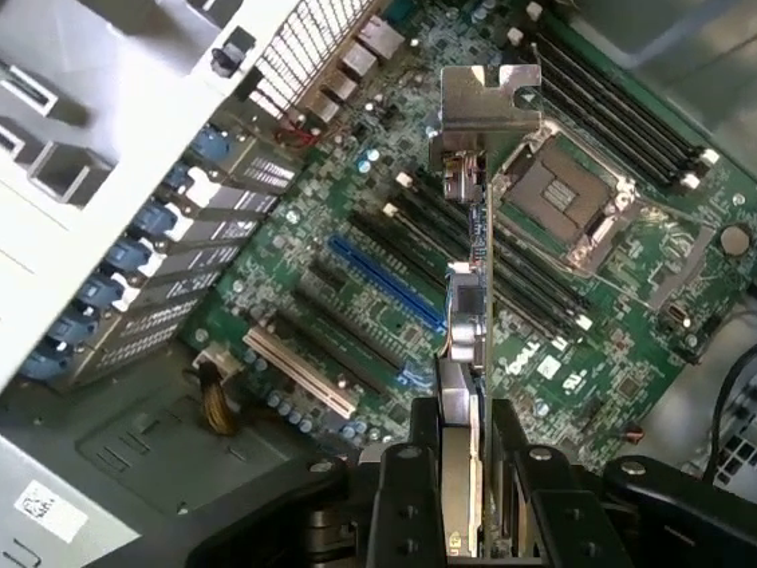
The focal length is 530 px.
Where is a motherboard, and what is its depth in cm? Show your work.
Location: (633, 236)
Endpoints: (315, 142), (662, 393)
Span in the image = sqrt((662 - 315)^2 + (393 - 142)^2) = 428 px
True span ≈ 28.8 cm
Distance from the camera = focal length * true span / span in the image = 530 * 28.8 / 428 = 35.7 cm
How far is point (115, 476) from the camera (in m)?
0.23
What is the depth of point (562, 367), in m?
0.35
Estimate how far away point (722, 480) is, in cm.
34.6
